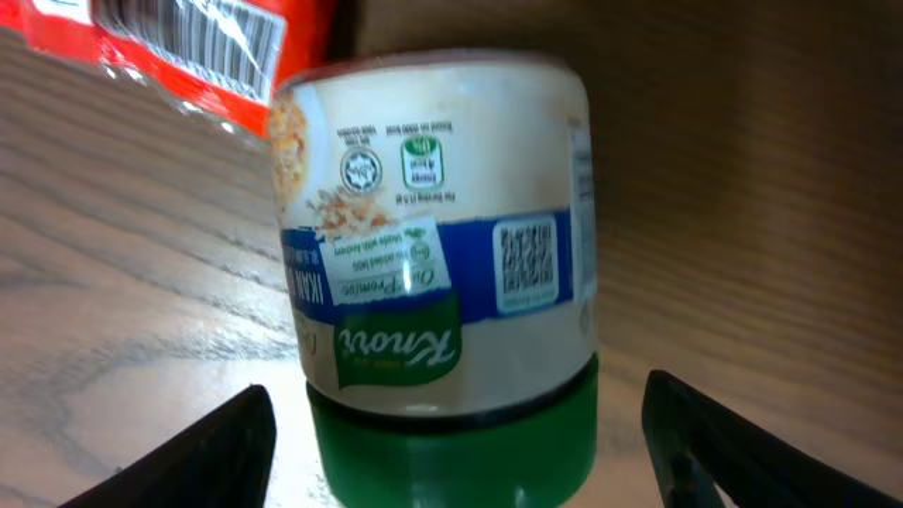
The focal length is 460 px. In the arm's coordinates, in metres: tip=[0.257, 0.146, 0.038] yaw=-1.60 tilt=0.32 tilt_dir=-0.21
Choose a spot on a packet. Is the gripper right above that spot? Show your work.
Packet: at (217, 48)
Spot straight below the gripper: (446, 420)
Error right in the image: about -0.051 m
Error up in the image: about 0.080 m
Image right, in the arm's axes = (cos(yaw), sin(yaw)) = (cos(-1.60), sin(-1.60)) = (-0.029, -1.000)
Image up, in the arm's axes = (-sin(yaw), cos(yaw)) = (1.000, -0.029)
Move = error right * image right + error up * image up = -0.051 * (-0.029, -1.000) + 0.080 * (1.000, -0.029) = (0.081, 0.049) m
Target = tip + move = (0.257, 0.146) + (0.081, 0.049) = (0.338, 0.195) m
Distance to move = sqrt(0.081^2 + 0.049^2) = 0.095 m
Lined up (within 0.02 m)? 0.095 >= 0.02, so no
